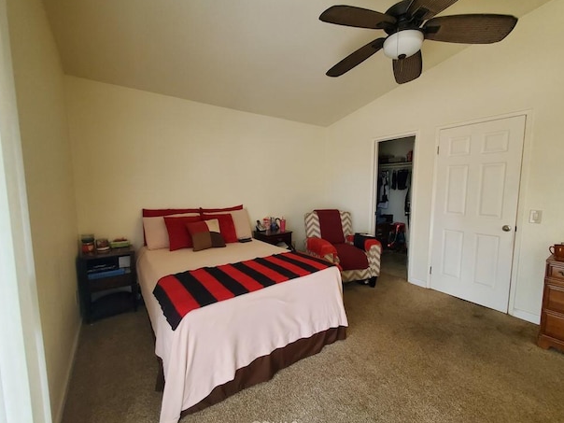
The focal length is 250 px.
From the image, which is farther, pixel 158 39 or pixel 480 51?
pixel 480 51

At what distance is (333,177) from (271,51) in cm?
245

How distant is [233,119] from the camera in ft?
11.4

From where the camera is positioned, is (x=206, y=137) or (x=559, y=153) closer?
(x=559, y=153)

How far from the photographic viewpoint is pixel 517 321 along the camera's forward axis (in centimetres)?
239

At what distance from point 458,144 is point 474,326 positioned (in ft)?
6.38

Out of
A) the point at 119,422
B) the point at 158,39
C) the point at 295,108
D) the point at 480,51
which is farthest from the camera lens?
the point at 295,108

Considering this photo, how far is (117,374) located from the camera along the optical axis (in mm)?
1740

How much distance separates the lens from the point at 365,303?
9.04 ft

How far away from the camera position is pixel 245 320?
156 centimetres

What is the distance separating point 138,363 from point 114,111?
2.49 m

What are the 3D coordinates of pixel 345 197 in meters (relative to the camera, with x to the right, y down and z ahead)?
(1.08, -0.24, 4.19)

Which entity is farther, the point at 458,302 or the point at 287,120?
the point at 287,120

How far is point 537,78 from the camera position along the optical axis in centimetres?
225

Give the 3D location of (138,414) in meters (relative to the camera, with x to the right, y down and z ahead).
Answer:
(-0.83, 1.18, 1.44)

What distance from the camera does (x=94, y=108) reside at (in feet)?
8.54

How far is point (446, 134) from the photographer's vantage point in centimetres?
290

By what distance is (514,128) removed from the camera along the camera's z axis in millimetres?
2418

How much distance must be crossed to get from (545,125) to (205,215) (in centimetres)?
358

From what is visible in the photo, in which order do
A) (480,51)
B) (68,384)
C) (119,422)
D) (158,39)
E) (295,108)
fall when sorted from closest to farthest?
1. (119,422)
2. (68,384)
3. (158,39)
4. (480,51)
5. (295,108)

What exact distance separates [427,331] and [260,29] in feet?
9.99

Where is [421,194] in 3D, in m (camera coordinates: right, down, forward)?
(1.83, -0.22, 3.19)

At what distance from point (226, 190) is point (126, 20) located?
2010mm
